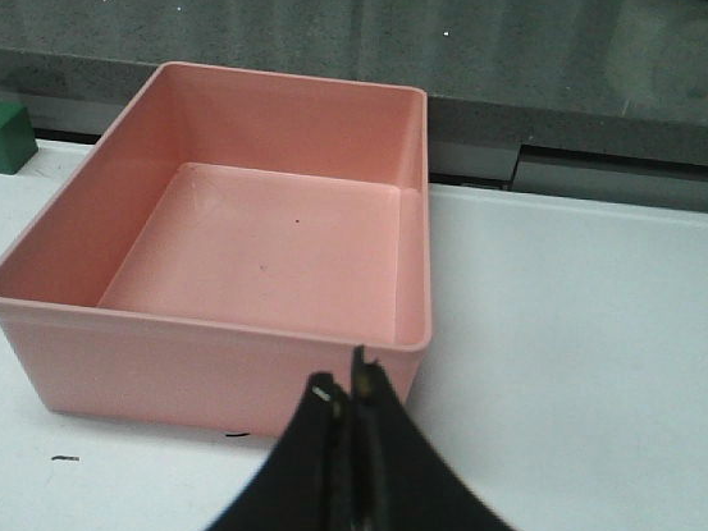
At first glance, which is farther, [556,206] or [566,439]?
[556,206]

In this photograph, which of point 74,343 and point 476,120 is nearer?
point 74,343

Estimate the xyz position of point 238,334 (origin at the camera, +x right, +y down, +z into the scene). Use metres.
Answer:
(-0.059, 0.035, 0.323)

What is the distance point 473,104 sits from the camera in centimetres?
58.3

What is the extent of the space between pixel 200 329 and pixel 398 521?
0.266 m

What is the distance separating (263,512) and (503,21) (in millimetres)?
778

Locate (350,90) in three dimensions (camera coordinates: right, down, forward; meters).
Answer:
(-0.003, -0.157, 0.562)

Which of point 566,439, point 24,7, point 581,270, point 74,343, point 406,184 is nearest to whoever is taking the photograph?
point 74,343

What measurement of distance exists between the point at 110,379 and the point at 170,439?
0.181ft

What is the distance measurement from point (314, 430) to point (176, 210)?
49.6 cm

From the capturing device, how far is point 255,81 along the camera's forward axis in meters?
0.563

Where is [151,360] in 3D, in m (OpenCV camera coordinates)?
(-0.111, 0.052, 0.344)

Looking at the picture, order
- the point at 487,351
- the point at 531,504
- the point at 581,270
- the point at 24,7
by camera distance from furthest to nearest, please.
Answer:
the point at 24,7 > the point at 581,270 > the point at 487,351 > the point at 531,504

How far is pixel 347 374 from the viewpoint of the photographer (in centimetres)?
33.5

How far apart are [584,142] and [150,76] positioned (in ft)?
1.349

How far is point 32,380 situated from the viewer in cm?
37.1

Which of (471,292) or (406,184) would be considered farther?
(406,184)

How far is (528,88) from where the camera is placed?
609mm

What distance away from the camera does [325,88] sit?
563 millimetres

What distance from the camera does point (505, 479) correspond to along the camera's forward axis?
0.387 m

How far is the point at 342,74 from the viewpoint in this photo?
1.969ft

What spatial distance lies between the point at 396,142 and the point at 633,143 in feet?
0.716

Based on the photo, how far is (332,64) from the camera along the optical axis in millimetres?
617
